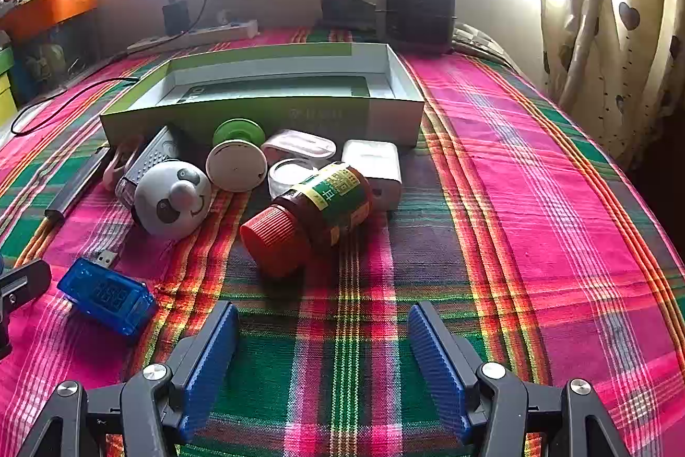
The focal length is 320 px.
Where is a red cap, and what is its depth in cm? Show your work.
Pixel: (274, 239)
Endpoints: (258, 214), (294, 269)
Span in pixels = √((294 - 258)² + (269 - 214)²) = 66 px
Actual span ≈ 2.6 cm
Distance = focal length × actual span / span in pixels = 320 × 2.6 / 66 = 12.6 cm
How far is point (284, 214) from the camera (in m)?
0.127
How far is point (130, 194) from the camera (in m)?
0.154
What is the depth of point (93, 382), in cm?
9.8
